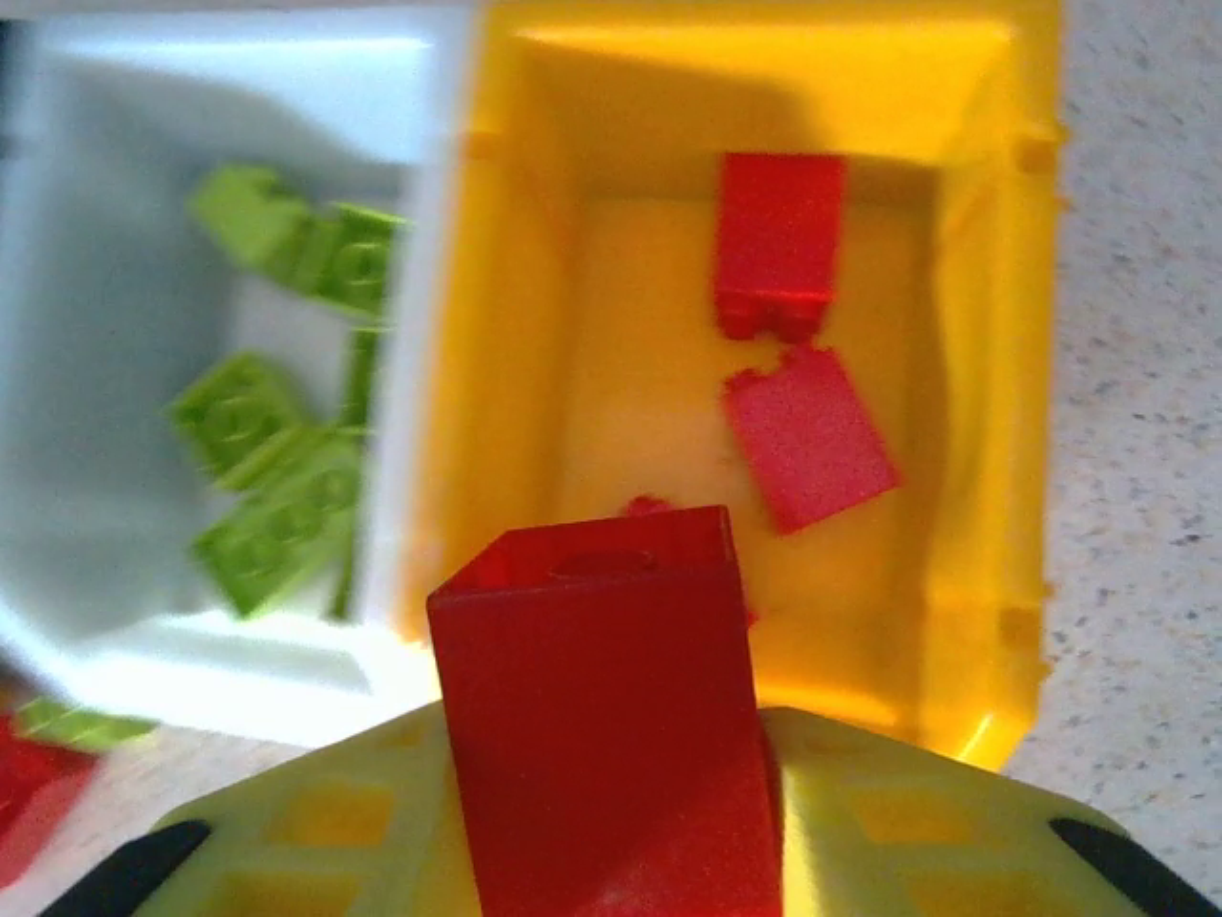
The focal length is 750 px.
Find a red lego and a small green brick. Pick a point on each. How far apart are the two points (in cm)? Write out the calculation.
Red lego: pixel (613, 765), depth ≈ 7.6 cm
Small green brick: pixel (243, 205), depth ≈ 22.1 cm
Offset across the image ≈ 15.5 cm
Depth offset = 22.1 - 7.6 = 14.5 cm
Straight-line distance = √(offset across the image² + depth offset²) = √(15.5² + 14.5²) = 21.2 cm
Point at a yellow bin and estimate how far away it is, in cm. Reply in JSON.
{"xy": [583, 358], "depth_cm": 22.8}
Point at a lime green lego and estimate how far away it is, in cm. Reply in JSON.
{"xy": [239, 415], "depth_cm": 22.8}
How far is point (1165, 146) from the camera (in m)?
0.209
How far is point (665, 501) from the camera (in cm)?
22.0
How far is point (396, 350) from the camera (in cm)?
15.9
